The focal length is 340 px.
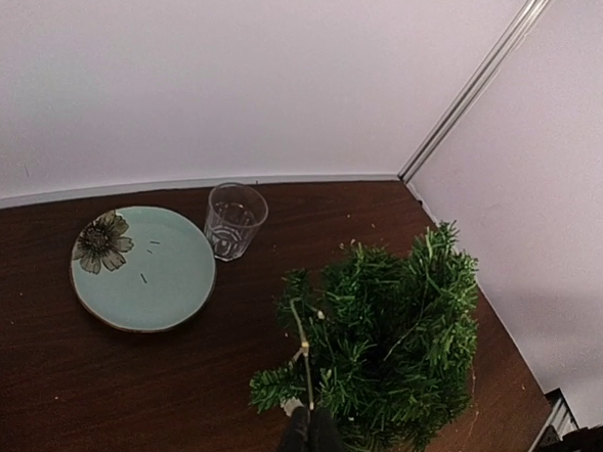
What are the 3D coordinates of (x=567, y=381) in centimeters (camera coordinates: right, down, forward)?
(63.2, 36.2, 58.7)

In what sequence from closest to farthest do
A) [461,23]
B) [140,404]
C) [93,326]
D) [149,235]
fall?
[140,404], [93,326], [149,235], [461,23]

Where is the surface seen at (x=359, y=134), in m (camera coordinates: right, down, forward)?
(0.126, -0.200, 0.725)

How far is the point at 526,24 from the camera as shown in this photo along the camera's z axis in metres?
0.586

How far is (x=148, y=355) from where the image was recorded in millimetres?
362

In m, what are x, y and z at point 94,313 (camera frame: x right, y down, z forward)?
(-0.241, 0.098, 0.342)

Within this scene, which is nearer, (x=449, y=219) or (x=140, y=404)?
(x=140, y=404)

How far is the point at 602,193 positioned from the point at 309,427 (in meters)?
0.770

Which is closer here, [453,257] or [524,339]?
[453,257]

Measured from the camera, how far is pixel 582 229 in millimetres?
565

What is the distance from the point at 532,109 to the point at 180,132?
28.83 inches

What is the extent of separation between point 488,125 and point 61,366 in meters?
0.932

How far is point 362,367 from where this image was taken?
249mm

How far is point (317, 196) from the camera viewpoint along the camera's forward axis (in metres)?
0.693

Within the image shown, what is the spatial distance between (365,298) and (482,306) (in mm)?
557

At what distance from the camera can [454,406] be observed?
222 millimetres

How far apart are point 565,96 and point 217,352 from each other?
826 mm

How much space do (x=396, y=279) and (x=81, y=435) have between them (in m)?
0.361

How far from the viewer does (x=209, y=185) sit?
1.952ft

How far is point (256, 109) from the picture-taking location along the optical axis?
1.805ft

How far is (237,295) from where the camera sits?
47.0cm

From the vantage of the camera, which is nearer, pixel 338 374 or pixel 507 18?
pixel 338 374

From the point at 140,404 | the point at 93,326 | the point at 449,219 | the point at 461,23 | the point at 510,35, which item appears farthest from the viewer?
the point at 449,219
